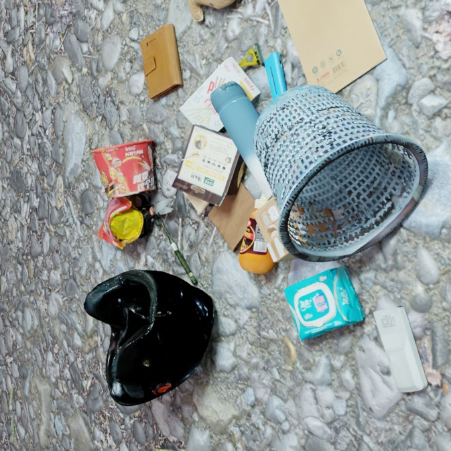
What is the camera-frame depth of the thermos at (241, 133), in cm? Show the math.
Edges: (213, 90), (272, 194)
Real span across the view: about 20.6 cm
Span in pixels = sqrt((272 - 213)^2 + (194 - 90)^2) = 120 px
Focal length: about 610 px
Distance from the camera = focal length * real span / span in pixels = 610 * 20.6 / 120 = 104.7 cm
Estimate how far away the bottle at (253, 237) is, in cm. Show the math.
Edges: (255, 200), (265, 273)
Real span across the view: about 13.2 cm
Span in pixels = sqrt((265 - 255)^2 + (273 - 200)^2) = 74 px
Distance from the camera = focal length * real span / span in pixels = 610 * 13.2 / 74 = 108.8 cm
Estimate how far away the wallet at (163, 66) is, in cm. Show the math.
Edges: (156, 30), (166, 94)
Real span across the view: about 13.6 cm
Span in pixels = sqrt((166 - 156)^2 + (94 - 30)^2) = 65 px
Distance from the camera = focal length * real span / span in pixels = 610 * 13.6 / 65 = 127.6 cm
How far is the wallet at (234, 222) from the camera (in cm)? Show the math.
Edges: (216, 228), (255, 197)
Real span across the view: about 9.4 cm
Span in pixels = sqrt((255 - 216)^2 + (228 - 197)^2) = 50 px
Distance from the camera = focal length * real span / span in pixels = 610 * 9.4 / 50 = 114.7 cm
